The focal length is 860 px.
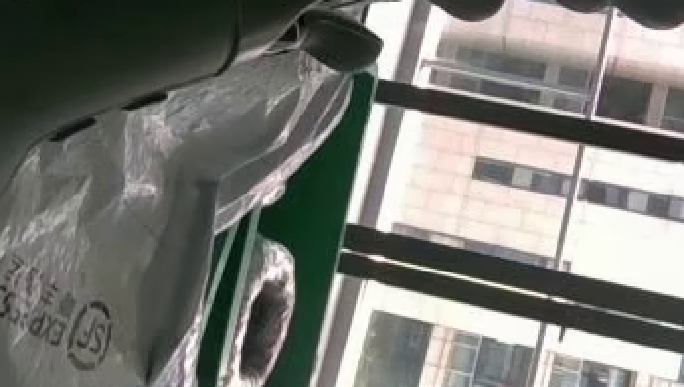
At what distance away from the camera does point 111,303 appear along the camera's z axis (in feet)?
1.224

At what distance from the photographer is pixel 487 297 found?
2.814m

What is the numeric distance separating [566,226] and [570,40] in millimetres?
648

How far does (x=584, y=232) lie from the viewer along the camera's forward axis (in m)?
2.763

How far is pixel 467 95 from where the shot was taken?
2.960 metres

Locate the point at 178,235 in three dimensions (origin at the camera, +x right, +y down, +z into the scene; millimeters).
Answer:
(-72, 19, 399)

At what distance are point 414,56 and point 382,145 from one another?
13.59 inches

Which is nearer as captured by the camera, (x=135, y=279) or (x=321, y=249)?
(x=135, y=279)

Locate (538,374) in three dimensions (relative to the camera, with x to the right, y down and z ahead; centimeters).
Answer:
(64.0, 58.3, 272.0)

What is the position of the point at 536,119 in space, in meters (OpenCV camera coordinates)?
(0.670, -0.253, 2.875)

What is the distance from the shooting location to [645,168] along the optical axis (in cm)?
273.6

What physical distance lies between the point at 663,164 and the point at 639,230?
230 millimetres

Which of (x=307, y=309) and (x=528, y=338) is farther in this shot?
(x=528, y=338)

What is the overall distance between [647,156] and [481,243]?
2.035 feet

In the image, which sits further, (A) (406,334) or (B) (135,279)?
(A) (406,334)

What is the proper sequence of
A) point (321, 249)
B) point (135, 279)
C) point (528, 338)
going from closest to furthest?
point (135, 279) < point (321, 249) < point (528, 338)

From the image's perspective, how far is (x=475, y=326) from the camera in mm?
2815

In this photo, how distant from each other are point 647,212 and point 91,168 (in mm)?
2615

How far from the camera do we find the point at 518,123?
2895 mm

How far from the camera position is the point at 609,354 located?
2.660m

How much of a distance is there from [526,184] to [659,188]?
43.5cm

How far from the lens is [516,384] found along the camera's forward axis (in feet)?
8.977

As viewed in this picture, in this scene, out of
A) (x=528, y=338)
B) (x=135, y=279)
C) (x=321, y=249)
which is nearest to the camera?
(x=135, y=279)
